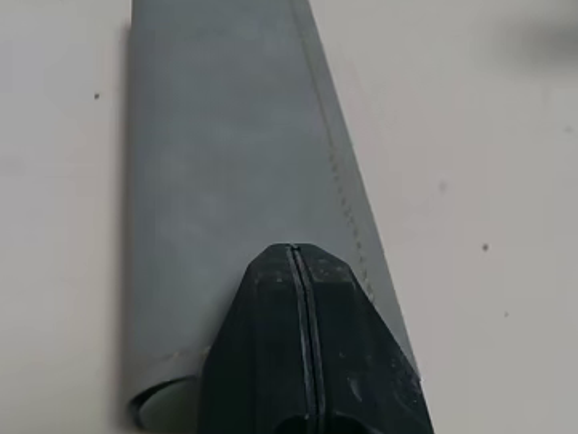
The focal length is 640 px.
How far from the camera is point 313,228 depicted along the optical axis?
0.134 m

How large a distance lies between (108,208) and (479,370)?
10.8 cm

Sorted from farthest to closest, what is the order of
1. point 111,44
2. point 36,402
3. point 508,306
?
point 111,44 → point 508,306 → point 36,402

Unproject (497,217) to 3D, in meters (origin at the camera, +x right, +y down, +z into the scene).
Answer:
(0.062, 0.000, 0.194)

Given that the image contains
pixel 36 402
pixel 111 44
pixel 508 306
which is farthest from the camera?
pixel 111 44

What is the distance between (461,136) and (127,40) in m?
0.126

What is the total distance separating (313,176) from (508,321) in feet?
0.223

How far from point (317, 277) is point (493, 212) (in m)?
0.108

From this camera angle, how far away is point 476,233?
0.189 meters

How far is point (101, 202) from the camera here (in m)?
0.178

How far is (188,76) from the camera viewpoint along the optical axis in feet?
0.536

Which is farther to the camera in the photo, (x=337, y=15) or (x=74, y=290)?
(x=337, y=15)

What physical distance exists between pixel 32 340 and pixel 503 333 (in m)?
0.118

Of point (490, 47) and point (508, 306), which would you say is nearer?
point (508, 306)

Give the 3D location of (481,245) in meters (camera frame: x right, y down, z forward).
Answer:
(0.055, 0.008, 0.186)

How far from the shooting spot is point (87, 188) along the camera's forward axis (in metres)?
0.182

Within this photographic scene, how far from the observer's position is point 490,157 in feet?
0.700

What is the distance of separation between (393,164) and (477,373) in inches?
2.95

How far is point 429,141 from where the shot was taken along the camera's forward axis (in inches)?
8.47

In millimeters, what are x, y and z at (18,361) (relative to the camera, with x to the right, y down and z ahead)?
(-64, 34, 144)

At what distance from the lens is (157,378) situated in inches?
4.47

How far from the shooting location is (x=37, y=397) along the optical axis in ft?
0.455
